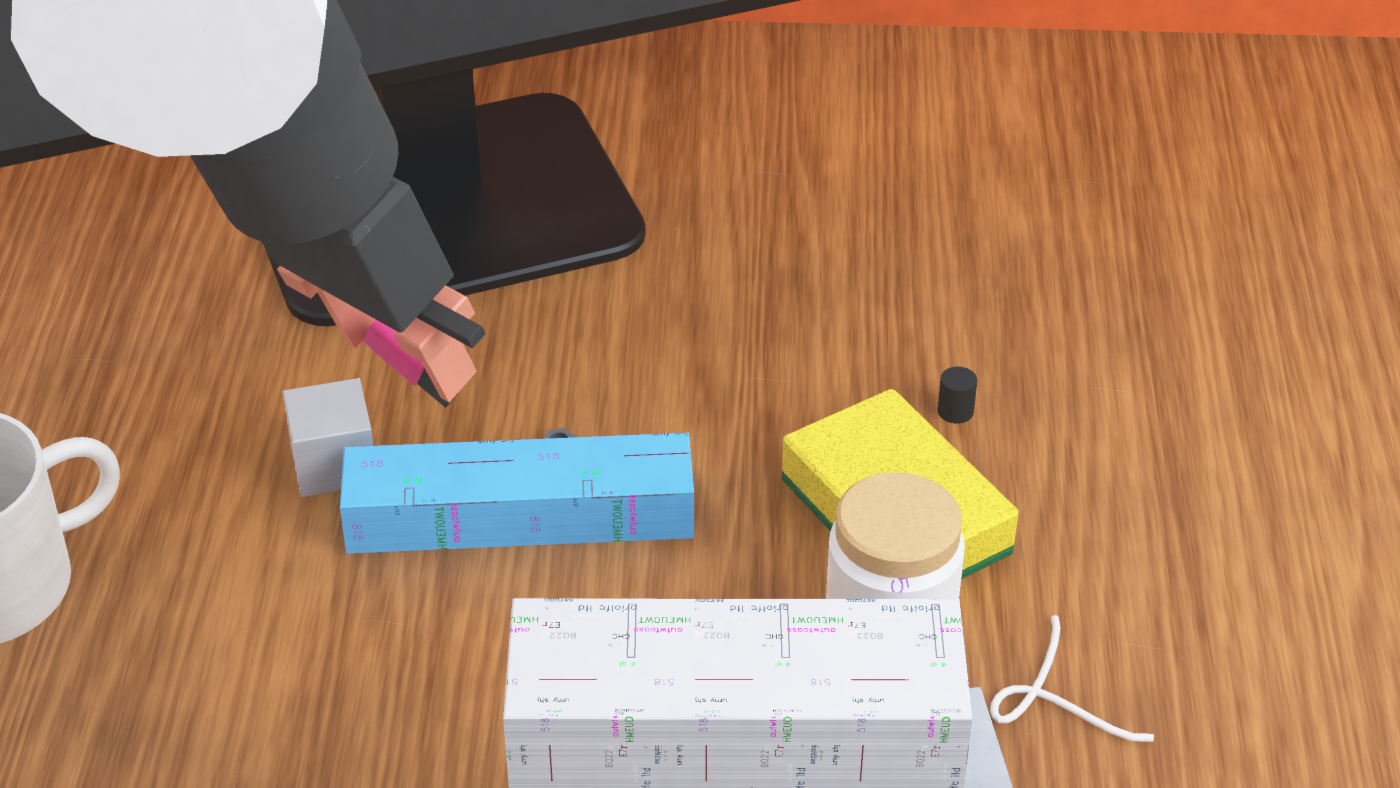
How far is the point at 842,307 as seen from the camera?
1399mm

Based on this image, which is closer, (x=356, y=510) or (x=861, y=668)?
(x=861, y=668)

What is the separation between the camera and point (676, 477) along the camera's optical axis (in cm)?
124.4

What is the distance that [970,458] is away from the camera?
1.307 meters

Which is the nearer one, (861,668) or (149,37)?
(149,37)

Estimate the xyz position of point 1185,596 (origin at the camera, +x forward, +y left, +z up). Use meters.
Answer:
(1.232, -0.250, -0.104)

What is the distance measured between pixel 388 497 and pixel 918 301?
35.2 cm

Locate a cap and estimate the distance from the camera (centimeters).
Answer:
(957, 394), 131.2 centimeters

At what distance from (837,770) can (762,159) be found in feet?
2.138

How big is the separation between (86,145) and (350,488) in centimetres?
26.9

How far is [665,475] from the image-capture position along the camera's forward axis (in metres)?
1.246

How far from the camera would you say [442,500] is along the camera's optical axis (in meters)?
1.232

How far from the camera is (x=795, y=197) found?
1.476m

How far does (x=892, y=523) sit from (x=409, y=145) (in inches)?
17.96

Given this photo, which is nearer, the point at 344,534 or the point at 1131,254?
the point at 344,534

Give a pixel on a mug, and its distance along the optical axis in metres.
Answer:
[39,523], 1.188 metres

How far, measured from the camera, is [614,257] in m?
1.426

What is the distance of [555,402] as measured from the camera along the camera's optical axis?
1339mm

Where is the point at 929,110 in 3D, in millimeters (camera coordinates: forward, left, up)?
(1543, -148, 183)
